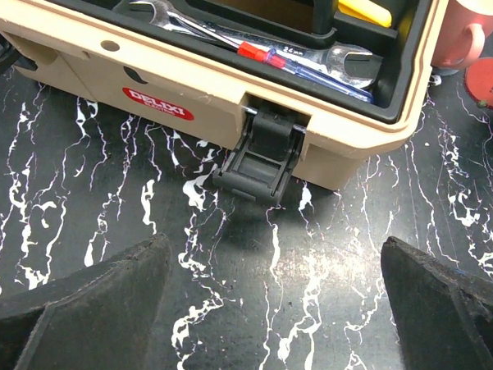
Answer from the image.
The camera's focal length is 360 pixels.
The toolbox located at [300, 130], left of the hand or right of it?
Right.
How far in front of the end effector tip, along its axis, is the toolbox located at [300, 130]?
Approx. 125 millimeters.
